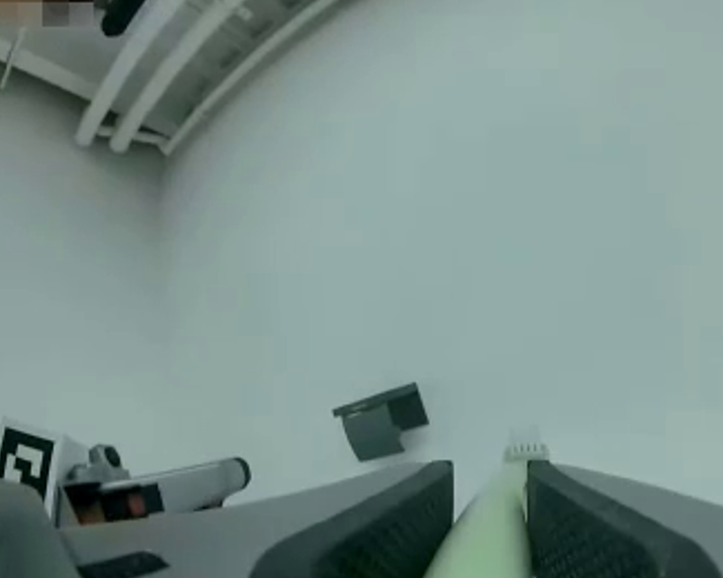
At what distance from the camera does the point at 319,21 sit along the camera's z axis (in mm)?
1267

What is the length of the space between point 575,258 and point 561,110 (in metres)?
0.368

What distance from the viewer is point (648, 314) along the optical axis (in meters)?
0.468

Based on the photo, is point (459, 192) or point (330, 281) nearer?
point (459, 192)

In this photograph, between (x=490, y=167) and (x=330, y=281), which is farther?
(x=330, y=281)

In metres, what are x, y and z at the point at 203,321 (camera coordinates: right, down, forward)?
(-0.612, 0.118, 1.344)

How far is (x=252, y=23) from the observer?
152.8cm

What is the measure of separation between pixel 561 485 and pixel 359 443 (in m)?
0.711

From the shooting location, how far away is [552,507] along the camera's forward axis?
0.073m

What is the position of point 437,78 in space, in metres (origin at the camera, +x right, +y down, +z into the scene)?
(0.175, -0.596, 0.856)

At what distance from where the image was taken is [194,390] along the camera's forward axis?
134.0cm

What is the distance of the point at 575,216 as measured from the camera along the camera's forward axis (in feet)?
1.907

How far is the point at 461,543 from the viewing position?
3.48 inches

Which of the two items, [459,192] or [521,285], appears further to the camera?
[459,192]

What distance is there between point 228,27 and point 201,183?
2.634 ft

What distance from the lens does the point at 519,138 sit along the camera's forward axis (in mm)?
681

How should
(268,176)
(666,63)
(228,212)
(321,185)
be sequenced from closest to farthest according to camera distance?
(666,63)
(321,185)
(268,176)
(228,212)

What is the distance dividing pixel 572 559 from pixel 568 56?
970 millimetres

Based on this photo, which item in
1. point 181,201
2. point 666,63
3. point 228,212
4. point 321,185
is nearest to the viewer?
point 666,63

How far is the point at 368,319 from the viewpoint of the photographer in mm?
863

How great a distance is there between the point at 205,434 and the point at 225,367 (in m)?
0.303

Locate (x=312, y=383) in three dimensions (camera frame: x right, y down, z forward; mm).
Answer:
(-141, 256, 950)

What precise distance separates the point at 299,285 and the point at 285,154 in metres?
0.487
